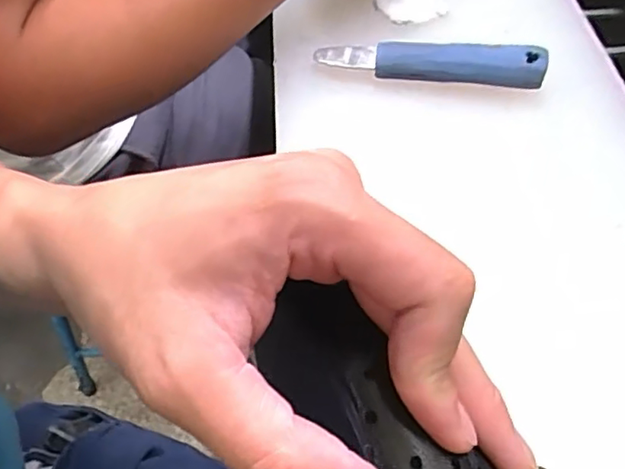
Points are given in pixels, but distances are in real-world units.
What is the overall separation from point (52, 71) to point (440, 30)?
290 millimetres

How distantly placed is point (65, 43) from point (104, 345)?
27.0 cm

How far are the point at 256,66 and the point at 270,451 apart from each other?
650 mm

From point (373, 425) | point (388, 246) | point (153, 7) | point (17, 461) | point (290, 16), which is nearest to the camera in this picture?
point (388, 246)

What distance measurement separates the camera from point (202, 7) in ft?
1.240

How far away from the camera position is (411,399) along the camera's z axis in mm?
170

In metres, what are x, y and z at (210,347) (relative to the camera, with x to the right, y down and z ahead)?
(-0.027, 0.030, 0.160)

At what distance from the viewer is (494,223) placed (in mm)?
531

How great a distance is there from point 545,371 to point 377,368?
0.454 metres

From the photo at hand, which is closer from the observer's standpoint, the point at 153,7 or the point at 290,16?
the point at 153,7

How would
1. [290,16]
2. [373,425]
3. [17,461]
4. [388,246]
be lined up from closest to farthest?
[388,246]
[373,425]
[17,461]
[290,16]

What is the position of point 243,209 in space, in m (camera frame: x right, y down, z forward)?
(-0.018, -0.007, 0.162)

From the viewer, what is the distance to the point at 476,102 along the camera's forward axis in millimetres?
429

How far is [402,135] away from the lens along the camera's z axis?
47.9cm

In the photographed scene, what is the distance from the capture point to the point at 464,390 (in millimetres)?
180

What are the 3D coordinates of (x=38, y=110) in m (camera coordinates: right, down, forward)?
(-0.175, -0.080, 0.388)

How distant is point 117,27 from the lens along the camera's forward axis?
37.7cm

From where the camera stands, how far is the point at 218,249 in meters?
0.163

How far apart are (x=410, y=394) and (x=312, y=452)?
0.103 feet

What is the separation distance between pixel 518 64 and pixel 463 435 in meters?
0.307

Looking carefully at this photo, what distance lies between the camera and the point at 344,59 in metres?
0.439

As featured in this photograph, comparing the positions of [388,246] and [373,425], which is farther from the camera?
[373,425]

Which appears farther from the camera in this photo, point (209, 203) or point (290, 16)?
point (290, 16)
